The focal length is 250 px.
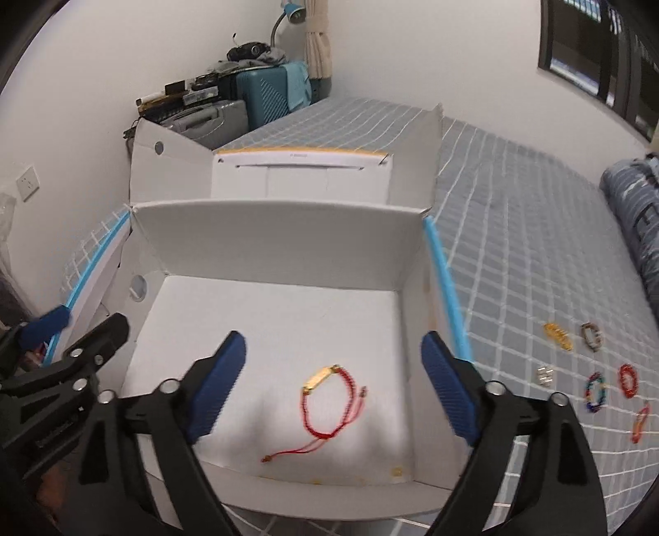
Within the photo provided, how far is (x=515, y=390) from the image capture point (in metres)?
0.21

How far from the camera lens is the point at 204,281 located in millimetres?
305

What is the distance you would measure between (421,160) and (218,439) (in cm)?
35.8

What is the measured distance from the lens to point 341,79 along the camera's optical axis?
1.02m

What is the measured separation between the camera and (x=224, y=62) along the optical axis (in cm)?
71.0

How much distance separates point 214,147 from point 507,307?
953 mm

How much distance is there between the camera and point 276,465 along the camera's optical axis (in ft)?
0.56

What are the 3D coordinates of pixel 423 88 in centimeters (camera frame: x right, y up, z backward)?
(38.6, 79.6, -86.9)

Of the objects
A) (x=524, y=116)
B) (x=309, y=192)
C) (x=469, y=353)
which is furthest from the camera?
(x=524, y=116)

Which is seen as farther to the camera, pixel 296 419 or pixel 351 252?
pixel 351 252

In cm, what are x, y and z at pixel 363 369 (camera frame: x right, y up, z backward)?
(2.7, -10.2, -24.1)

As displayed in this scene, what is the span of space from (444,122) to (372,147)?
0.44 metres

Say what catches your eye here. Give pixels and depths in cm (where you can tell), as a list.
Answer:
- open white cardboard box [288, 239]: 25.5 cm
- grey checked bedsheet [515, 248]: 40.3 cm
- red bead bracelet [628, 380]
- rolled blanket [634, 215]
- gold bar [318, 380]: 22.7 cm
- multicoloured bead bracelet [595, 392]

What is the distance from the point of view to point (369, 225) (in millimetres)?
237

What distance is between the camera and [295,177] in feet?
1.43

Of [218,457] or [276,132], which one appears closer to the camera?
[218,457]

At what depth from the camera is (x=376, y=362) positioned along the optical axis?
0.808 feet

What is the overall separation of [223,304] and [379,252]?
19.3cm
